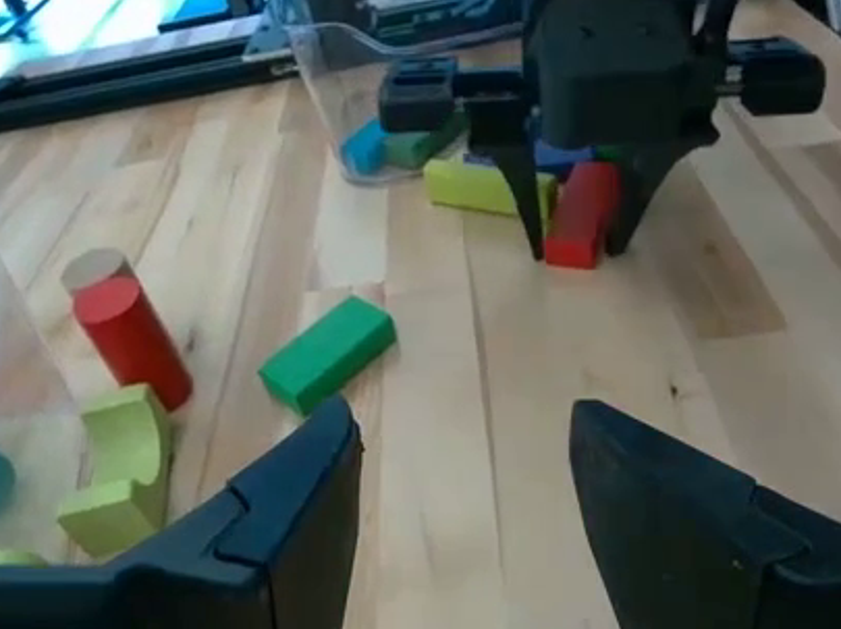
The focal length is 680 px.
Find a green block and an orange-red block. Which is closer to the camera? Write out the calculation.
Green block: at (347, 339), depth ~ 30.8 cm
Orange-red block: at (588, 200), depth ~ 34.7 cm
Comparison: 30.8 < 34.7
Closer: green block
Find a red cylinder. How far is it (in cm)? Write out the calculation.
Location: (113, 310)
Edges: (97, 283), (170, 409)
Apparent size = sqrt((170 - 97)**2 + (409 - 283)**2) = 146 px
Physical size ~ 6.6 cm
Distance from the camera = focal length * physical size / apparent size = 680 * 6.6 / 146 = 30.7 cm
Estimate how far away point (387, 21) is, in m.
0.567
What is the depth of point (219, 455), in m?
0.290
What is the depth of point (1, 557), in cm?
23.6
